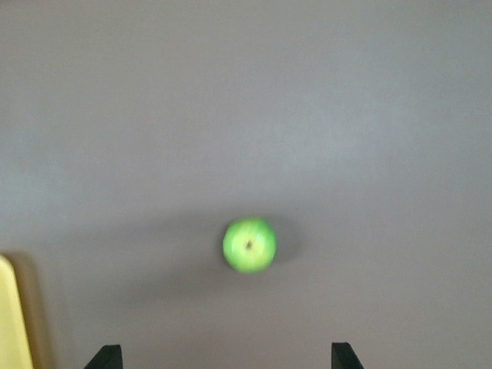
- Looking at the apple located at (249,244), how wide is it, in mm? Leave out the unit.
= 74
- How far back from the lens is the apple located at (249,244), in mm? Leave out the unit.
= 486
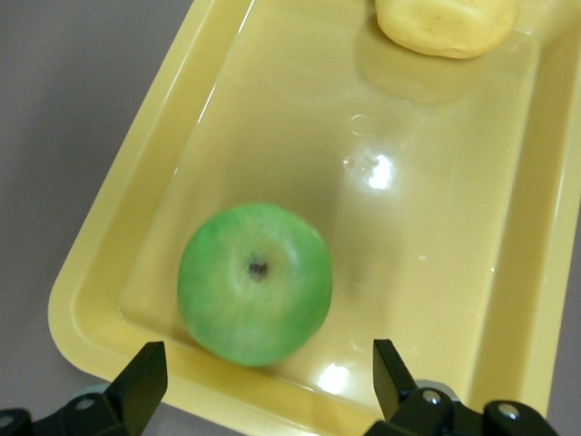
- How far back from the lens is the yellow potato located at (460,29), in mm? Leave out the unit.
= 221
